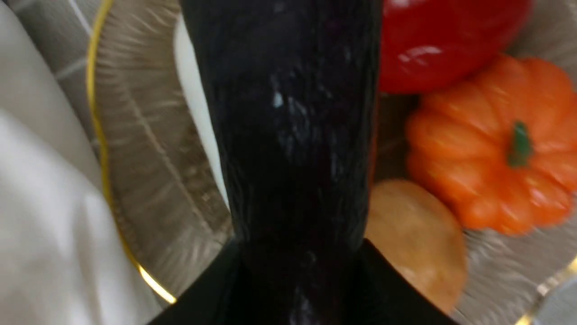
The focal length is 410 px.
Q: By what amount is pixel column 494, row 284 deeper than the eggplant at column 289, row 136? In centimeters, please.
A: That's about 16.2cm.
Q: Depth estimate for pixel column 98, row 74, please. In centimeters, please.
A: The camera is 20.5cm from pixel column 98, row 74.
Q: Is pixel column 231, row 163 nearer the camera than pixel column 121, row 125, or is it the reverse?
A: Closer: pixel column 231, row 163
Q: Which is the closer of the two, pixel column 440, row 239 or pixel column 150, row 224?
A: The closer one is pixel column 440, row 239.
Q: distance from the eggplant at column 289, row 136 to the plate at column 148, row 153? In centimeters, please.
A: It's about 15.4cm.
Q: Quick one: depth of the plate at column 148, row 153? In centimeters, please.
A: The depth is 21.2cm.
